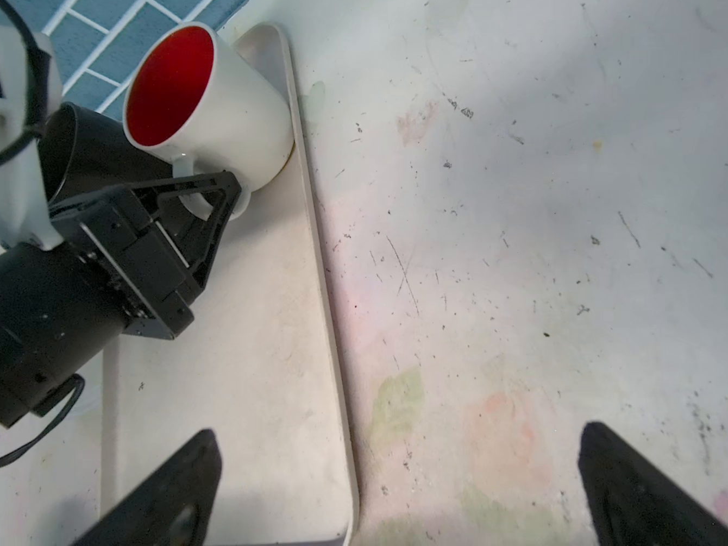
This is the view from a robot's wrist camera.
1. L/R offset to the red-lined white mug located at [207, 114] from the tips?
About 5 in left.
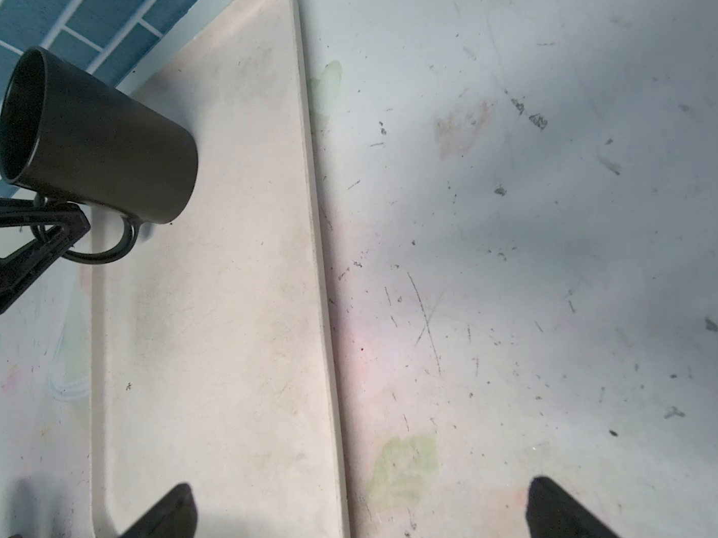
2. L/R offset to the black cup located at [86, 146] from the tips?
About 7 in left.
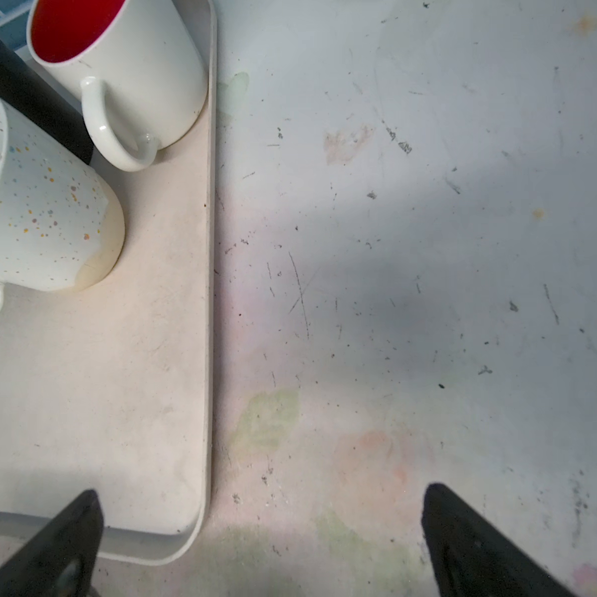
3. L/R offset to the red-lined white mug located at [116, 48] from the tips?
About 3 in left.
